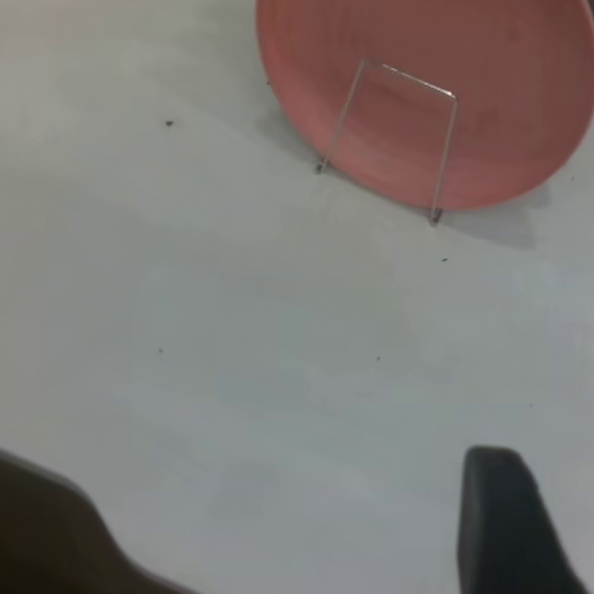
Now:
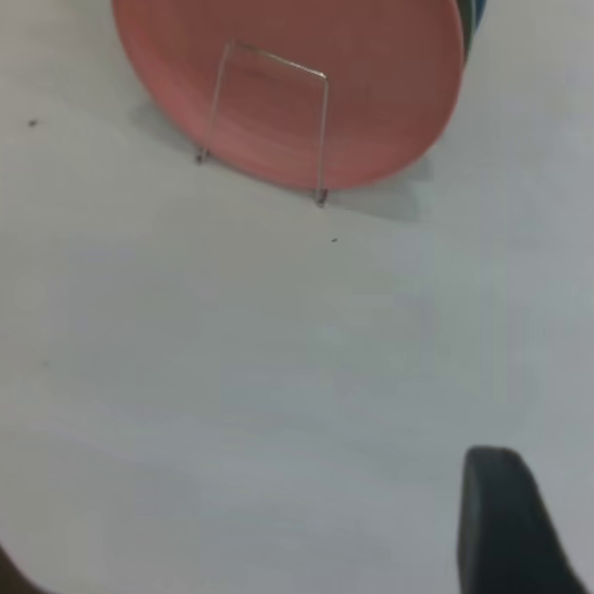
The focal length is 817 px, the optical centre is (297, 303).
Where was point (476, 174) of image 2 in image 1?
out of view
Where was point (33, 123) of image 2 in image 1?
[167, 123]
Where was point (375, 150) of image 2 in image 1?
[496, 173]
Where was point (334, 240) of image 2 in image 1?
[446, 259]
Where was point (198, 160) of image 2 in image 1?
[318, 170]
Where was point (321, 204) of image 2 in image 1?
[434, 223]
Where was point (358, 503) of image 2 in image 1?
[449, 522]
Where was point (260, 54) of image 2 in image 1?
[391, 71]
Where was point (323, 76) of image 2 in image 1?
[452, 95]
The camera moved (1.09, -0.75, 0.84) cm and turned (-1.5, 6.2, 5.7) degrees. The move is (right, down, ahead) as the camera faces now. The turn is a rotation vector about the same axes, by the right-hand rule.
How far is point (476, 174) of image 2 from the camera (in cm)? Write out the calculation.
Same point in image 1: out of view, so can't triangulate
Estimated depth ≈ 56.0 cm
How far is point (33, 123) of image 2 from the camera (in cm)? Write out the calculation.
Same point in image 1: (167, 123)
Lens distortion: small
With the camera's turn undone = (167, 123) rotated by (1.5, -6.2, -5.7) degrees = (54, 114)
Parallax in x = 54 − 33 = 21 px
Pixels from centre = 54 − 297 = -243 px
Depth = (focal length × move right − pixels from centre × move ahead) ÷ parallax = (817 × 1.09 − (-243) × 0.84) ÷ 21 = (890.53 − (-204.12)) ÷ 21 = 1094.65 ÷ 21 = 52.1 cm
